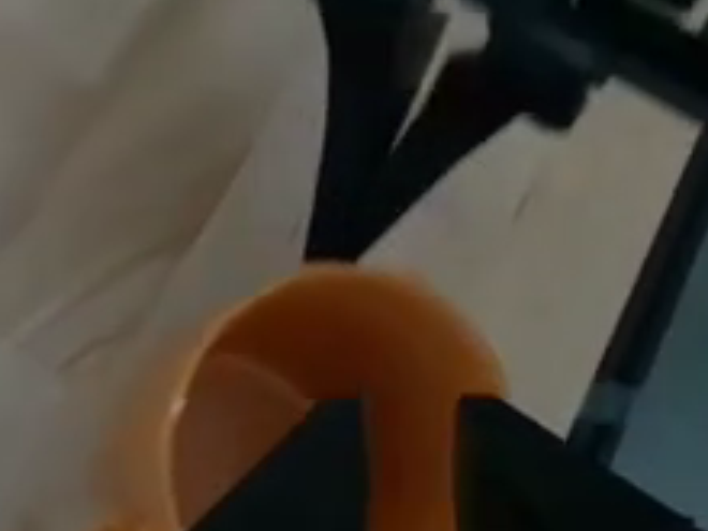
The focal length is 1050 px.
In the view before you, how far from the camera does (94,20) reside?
0.33 metres

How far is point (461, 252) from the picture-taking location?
37.6cm

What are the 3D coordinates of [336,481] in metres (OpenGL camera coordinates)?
(-0.001, -0.017, -0.082)

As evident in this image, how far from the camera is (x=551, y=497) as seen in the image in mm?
79

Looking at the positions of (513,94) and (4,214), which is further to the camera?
(4,214)

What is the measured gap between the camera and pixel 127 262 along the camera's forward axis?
12.66 inches

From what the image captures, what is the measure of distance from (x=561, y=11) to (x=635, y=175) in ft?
0.80

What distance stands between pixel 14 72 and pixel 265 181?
8.7 centimetres

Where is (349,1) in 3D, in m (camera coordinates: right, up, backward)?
(-0.001, 0.058, -0.231)

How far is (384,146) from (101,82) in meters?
0.11

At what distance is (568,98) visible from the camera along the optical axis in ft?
0.77

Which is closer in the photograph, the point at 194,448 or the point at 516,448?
the point at 516,448

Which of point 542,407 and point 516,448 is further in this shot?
point 542,407

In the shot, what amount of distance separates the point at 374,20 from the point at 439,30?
2.5 cm

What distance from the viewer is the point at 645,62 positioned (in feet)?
0.69

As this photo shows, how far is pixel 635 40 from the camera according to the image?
0.683 ft

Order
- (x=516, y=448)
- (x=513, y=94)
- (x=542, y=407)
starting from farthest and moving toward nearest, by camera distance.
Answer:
(x=542, y=407) → (x=513, y=94) → (x=516, y=448)

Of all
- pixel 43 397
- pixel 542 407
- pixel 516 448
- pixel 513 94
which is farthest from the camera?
pixel 542 407

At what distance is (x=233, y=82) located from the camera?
0.35 m

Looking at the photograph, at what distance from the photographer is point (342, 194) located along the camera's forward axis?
0.857 ft

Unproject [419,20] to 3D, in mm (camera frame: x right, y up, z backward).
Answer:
(15, 56, -240)

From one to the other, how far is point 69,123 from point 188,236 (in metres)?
0.05

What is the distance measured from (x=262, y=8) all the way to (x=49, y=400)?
149 millimetres
